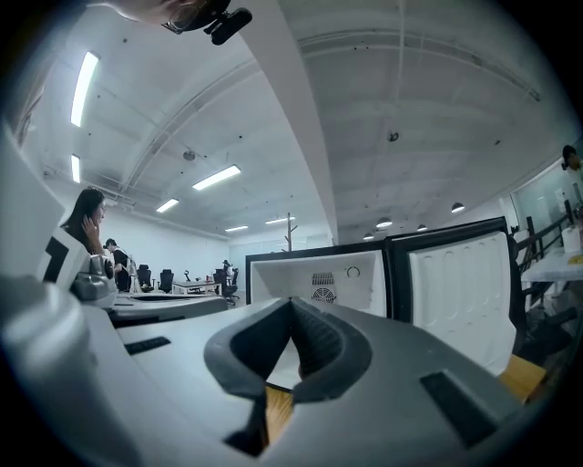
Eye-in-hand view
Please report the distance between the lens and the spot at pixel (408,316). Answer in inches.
7.7 inches.
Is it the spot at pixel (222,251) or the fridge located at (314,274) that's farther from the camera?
It would be the spot at pixel (222,251).
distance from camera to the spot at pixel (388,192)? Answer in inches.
Looks like 160.5 inches.
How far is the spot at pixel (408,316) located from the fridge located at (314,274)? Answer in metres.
It comes to 0.369 metres.
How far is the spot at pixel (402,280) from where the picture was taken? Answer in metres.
Close to 0.216 metres.
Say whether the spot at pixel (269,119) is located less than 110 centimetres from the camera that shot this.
No
